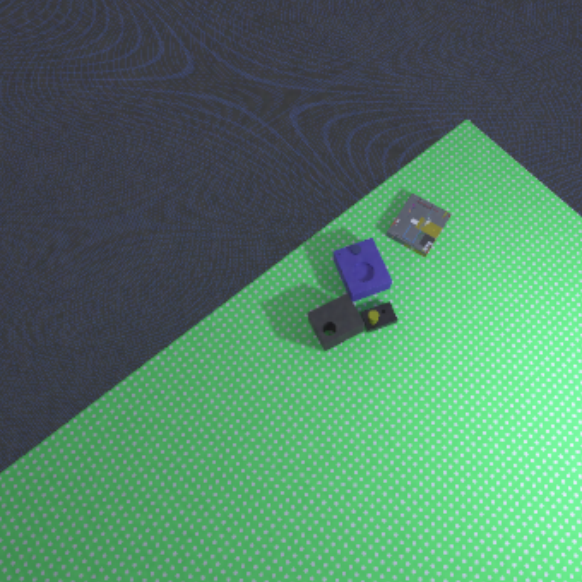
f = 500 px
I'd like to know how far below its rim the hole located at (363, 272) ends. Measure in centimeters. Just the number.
1.1
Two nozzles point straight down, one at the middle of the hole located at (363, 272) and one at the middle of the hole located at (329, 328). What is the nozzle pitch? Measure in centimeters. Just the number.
14.8
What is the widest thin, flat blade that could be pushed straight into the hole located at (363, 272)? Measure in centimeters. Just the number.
4.6
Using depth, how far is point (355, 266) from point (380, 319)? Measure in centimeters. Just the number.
12.6
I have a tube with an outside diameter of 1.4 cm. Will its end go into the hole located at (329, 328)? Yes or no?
Yes.
